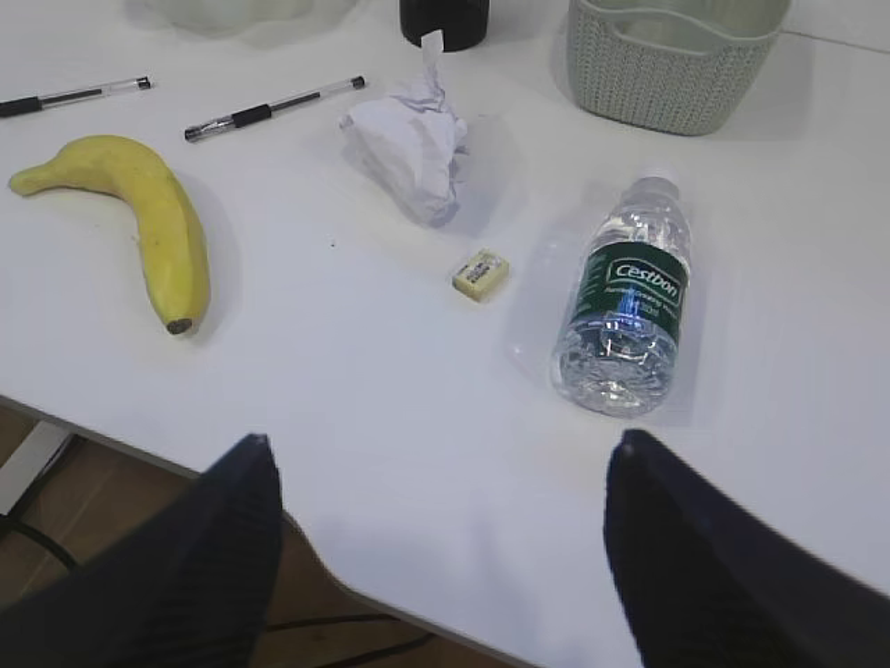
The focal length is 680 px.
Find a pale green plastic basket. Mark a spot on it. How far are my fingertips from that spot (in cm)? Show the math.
Where the fingertips would meet: at (441, 450), depth ≈ 12.1 cm
Pale green plastic basket: at (669, 66), depth ≈ 48.4 cm
Forward = object depth - fingertip depth = 48.4 - 12.1 = 36.3 cm
Right of the fingertips ≈ 15.8 cm
Down from the fingertips ≈ -19.5 cm
Total distance = sqrt(forward^2 + right^2 + down^2) = sqrt(36.3^2 + 15.8^2 + (-19.5)^2) = 44.1 cm
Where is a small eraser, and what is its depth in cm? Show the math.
Pixel: (487, 270)
Opposite edges: (464, 294), (498, 257)
Apparent size = sqrt((498 - 464)^2 + (294 - 257)^2) = 50 px
Physical size ≈ 3.4 cm
Distance from the camera = focal length * physical size / apparent size = 680 * 3.4 / 50 = 46.2 cm
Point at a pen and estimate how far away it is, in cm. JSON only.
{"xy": [264, 112], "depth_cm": 53.7}
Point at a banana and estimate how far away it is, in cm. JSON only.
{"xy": [103, 163], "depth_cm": 45.4}
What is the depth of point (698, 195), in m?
0.496
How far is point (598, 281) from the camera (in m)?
0.374
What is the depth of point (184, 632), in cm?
7.7
